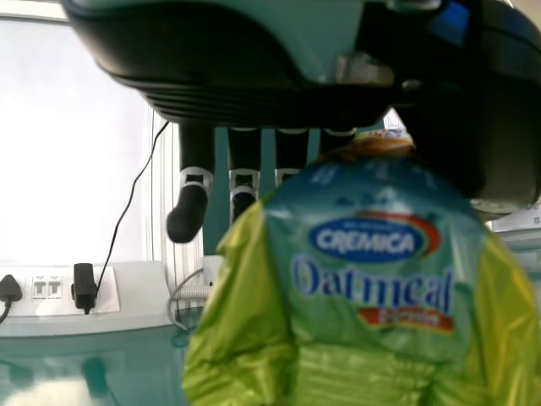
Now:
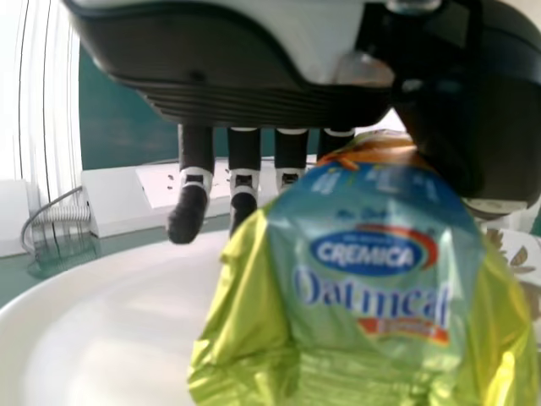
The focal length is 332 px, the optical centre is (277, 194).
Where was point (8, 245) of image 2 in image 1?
[155, 318]
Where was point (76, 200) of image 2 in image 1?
[199, 280]
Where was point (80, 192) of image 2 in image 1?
[201, 274]
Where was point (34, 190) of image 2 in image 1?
[164, 271]
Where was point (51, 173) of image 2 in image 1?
[177, 257]
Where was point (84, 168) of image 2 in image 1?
[205, 254]
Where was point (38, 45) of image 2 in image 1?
[164, 148]
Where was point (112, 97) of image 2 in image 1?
[226, 195]
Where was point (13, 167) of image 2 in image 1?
[147, 250]
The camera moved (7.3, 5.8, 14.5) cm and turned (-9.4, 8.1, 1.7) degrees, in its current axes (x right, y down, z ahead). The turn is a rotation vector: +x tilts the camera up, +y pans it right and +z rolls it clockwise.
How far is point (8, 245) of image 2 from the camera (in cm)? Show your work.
Same point in image 1: (155, 318)
Lens distortion: too large to triangulate
Depth by eye ≈ 30.5 cm
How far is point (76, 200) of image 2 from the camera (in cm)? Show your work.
Same point in image 1: (199, 280)
Lens distortion: too large to triangulate
Depth by eye ≈ 43.3 cm
